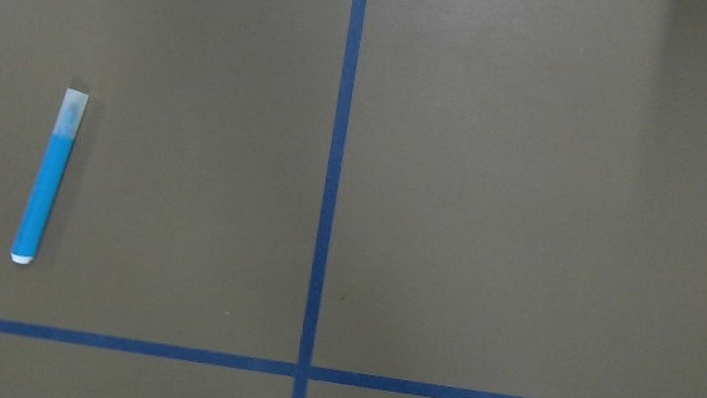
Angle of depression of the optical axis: 87 deg
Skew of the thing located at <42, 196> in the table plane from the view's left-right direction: 70 deg
